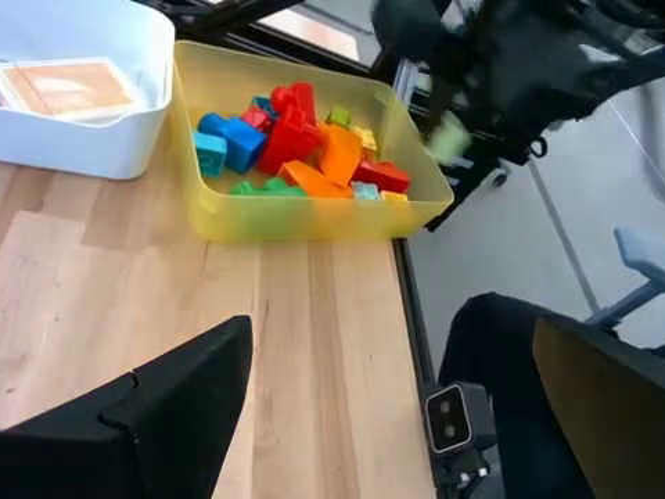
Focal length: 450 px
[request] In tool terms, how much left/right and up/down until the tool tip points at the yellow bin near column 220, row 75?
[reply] Correction is 0.145 meters left and 0.070 meters up.
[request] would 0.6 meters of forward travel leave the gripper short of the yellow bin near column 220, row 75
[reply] no
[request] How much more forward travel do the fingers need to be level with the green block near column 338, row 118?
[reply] That'd be 0.434 meters.
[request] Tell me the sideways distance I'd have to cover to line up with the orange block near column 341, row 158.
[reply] Roughly 0.025 meters left.
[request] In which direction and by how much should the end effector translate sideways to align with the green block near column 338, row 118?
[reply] Around 0.031 meters left.
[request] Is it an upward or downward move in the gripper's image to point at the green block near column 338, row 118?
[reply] Looks like up.
